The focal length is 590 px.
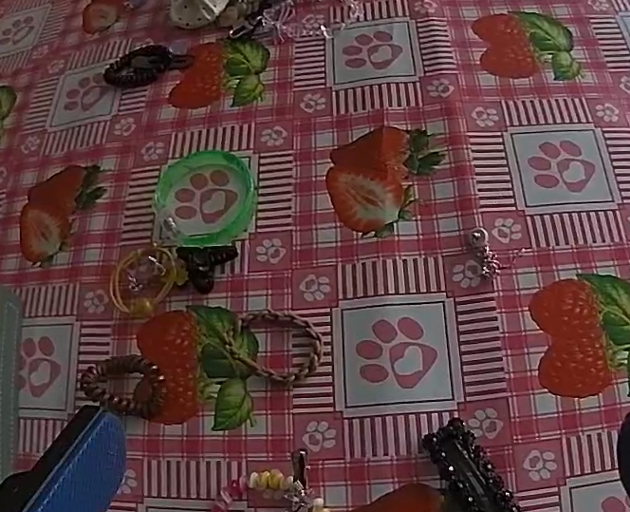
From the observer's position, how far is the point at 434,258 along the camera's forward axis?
36.8cm

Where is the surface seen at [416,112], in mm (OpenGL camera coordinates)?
(73, 106, -417)

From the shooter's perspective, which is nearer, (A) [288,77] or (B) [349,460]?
(B) [349,460]

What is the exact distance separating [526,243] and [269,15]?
0.29 meters

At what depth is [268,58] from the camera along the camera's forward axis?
1.528 ft

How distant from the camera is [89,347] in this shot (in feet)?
1.26

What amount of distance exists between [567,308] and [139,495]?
0.29 meters

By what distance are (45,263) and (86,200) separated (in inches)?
2.32

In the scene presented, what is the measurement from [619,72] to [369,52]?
205 millimetres

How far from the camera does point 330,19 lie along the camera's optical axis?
47.4 cm

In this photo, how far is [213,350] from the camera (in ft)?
1.20

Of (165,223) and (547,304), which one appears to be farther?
(165,223)

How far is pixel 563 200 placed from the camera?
369 mm

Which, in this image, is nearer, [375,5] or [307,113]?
[307,113]

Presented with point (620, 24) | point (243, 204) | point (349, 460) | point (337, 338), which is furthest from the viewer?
point (620, 24)

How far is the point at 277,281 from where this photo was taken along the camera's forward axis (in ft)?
1.25

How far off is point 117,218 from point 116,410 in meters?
0.14

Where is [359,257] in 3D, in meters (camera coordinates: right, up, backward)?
(0.028, -0.001, -0.377)

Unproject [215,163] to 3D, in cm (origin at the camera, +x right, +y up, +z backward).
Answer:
(-7.4, 6.8, -42.7)

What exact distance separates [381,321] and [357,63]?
0.21 metres

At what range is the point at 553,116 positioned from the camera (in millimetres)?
399

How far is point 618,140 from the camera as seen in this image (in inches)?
15.07

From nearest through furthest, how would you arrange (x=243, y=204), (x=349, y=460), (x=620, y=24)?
(x=349, y=460), (x=243, y=204), (x=620, y=24)
